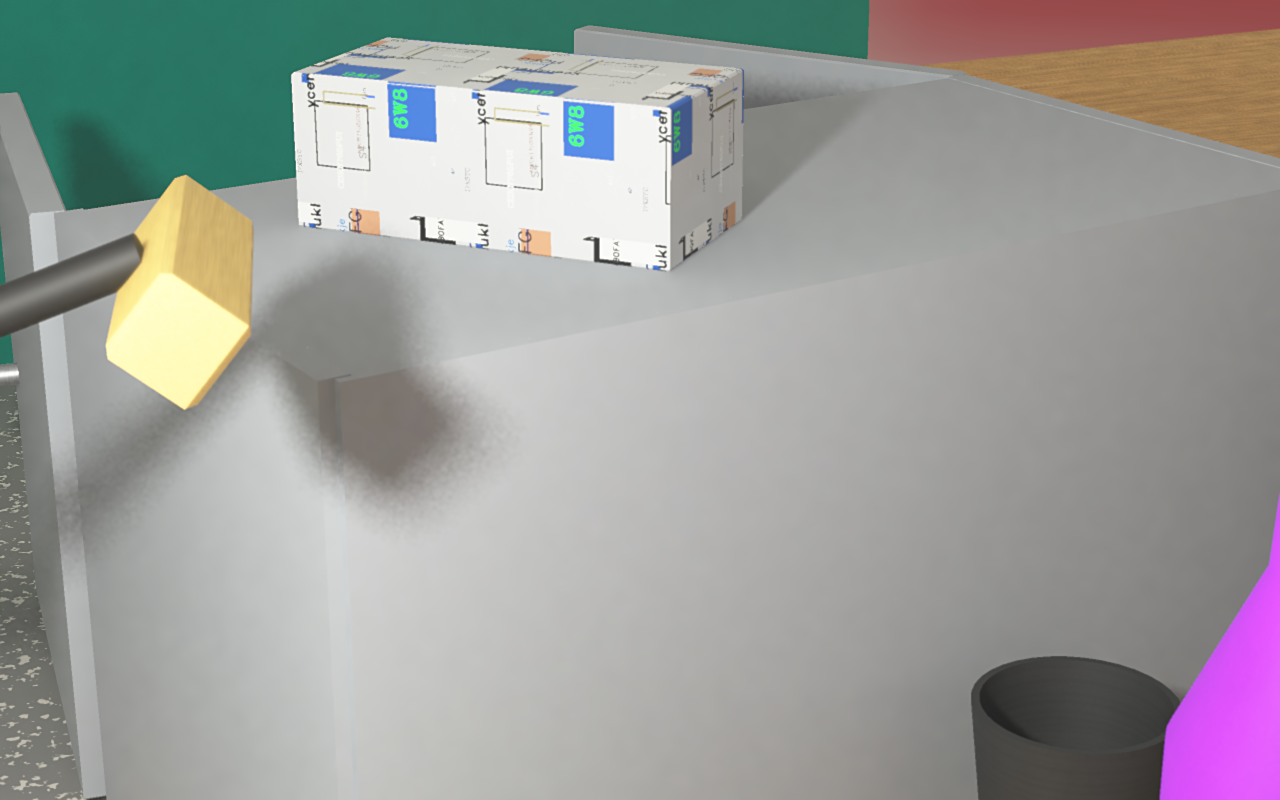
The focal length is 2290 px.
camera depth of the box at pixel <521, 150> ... 0.790 m.
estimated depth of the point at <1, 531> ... 1.206 m.
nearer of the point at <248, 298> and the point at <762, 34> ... The point at <248, 298>.
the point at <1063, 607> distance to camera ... 0.887 m.
